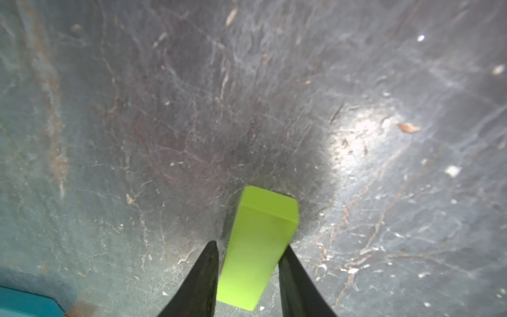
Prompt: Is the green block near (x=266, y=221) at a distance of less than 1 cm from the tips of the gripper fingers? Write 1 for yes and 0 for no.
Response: 0

